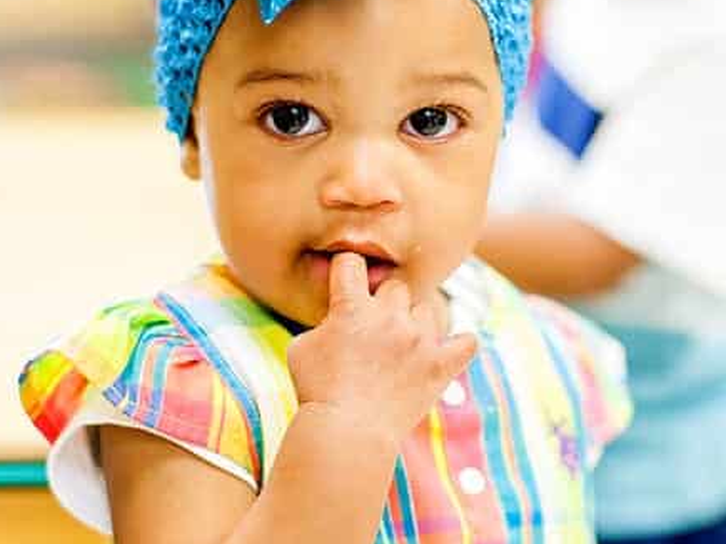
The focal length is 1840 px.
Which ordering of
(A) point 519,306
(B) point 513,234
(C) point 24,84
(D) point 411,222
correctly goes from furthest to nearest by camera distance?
1. (C) point 24,84
2. (B) point 513,234
3. (A) point 519,306
4. (D) point 411,222

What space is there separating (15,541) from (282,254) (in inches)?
12.5

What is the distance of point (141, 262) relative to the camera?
1.15 m

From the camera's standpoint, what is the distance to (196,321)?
77cm

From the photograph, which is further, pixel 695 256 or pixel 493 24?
pixel 695 256

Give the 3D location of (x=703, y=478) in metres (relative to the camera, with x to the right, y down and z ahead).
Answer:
(0.23, 0.14, 1.24)

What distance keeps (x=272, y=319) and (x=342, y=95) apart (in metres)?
0.12

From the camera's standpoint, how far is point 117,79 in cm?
354

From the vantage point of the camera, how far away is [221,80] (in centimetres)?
75

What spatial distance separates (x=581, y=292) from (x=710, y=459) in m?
0.17

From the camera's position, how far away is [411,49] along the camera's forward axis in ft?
2.39

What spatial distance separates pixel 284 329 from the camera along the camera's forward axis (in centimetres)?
79

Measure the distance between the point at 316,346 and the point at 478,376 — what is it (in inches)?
4.9

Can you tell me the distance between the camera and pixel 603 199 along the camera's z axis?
1154 mm

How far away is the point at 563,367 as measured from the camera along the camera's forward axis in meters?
0.86

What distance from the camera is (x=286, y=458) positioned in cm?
70

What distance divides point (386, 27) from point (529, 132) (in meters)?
0.56

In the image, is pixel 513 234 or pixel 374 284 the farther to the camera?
pixel 513 234

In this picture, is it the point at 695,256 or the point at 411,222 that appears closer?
the point at 411,222

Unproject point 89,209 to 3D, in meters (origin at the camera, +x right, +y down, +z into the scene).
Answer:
(-0.19, -0.04, 1.25)

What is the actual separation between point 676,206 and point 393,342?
1.57 feet

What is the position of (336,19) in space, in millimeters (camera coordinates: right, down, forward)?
(-10, -99, 718)

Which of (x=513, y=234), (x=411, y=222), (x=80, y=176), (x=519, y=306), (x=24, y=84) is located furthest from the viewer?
(x=24, y=84)
